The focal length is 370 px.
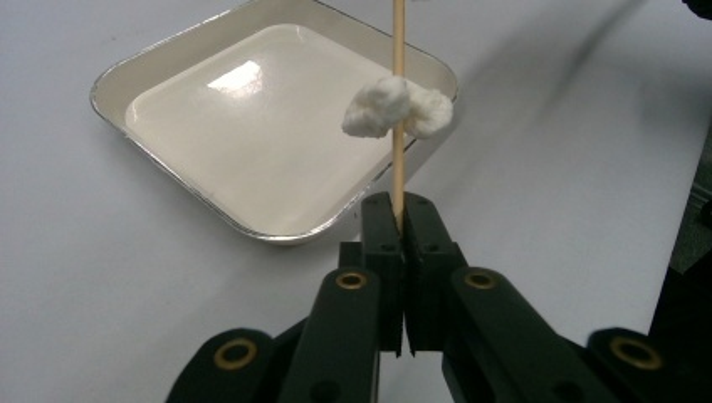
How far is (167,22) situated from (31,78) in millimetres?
87

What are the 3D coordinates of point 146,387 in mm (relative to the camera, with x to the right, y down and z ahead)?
(-71, 63, 123)

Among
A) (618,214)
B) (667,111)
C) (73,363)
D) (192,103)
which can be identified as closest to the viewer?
(73,363)

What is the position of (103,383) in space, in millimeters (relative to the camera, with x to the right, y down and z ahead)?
(-86, 62, 123)

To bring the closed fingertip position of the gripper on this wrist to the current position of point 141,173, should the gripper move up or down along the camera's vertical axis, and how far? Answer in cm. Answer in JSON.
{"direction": "up", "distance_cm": 2.1}

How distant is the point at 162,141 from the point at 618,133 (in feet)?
0.84

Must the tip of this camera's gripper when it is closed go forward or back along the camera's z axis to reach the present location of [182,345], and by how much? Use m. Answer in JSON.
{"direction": "forward", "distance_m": 0.018}

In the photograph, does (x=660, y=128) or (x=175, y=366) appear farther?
(x=660, y=128)

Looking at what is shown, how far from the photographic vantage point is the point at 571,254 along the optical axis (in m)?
0.17

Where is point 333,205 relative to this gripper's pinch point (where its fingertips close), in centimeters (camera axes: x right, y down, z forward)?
(-2.0, -0.6, 5.5)

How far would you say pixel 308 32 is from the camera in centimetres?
24.7

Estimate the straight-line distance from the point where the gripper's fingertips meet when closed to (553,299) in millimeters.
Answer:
89

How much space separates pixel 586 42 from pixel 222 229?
28.8cm

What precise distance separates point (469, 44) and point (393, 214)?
21.8 centimetres

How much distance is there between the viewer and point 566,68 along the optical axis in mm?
250

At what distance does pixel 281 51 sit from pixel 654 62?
0.864ft

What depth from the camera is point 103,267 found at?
14.6 centimetres

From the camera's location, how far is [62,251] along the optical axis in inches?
5.86

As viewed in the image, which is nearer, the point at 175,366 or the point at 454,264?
the point at 454,264

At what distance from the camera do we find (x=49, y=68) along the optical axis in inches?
8.36

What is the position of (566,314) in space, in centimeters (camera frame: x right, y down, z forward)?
(8.6, 4.6, 14.8)

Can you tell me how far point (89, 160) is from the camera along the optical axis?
0.578 ft

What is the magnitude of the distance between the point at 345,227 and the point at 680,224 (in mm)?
168

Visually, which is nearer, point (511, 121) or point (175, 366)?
point (175, 366)

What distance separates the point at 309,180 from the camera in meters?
0.18

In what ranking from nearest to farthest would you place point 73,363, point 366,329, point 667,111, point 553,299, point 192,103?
point 366,329 → point 73,363 → point 553,299 → point 192,103 → point 667,111

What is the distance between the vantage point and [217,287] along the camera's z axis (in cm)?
14.5
